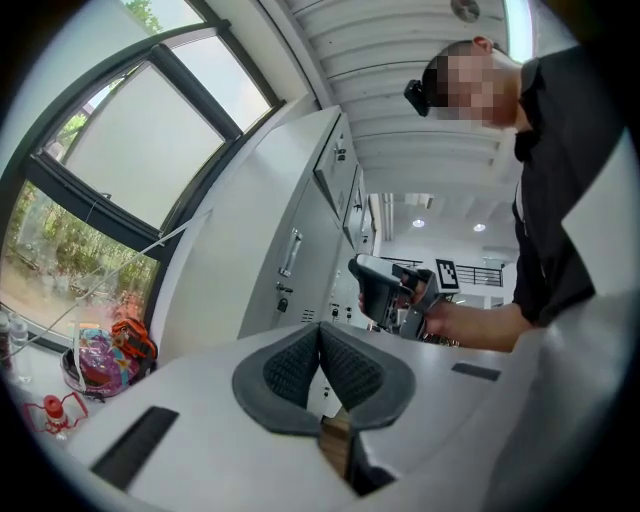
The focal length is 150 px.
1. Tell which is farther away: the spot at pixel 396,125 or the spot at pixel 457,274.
the spot at pixel 396,125
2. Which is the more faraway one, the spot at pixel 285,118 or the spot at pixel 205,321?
the spot at pixel 285,118
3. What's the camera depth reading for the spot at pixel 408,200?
492.0 cm
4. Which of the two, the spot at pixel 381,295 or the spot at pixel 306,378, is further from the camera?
the spot at pixel 381,295
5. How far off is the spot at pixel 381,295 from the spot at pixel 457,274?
14.2 cm
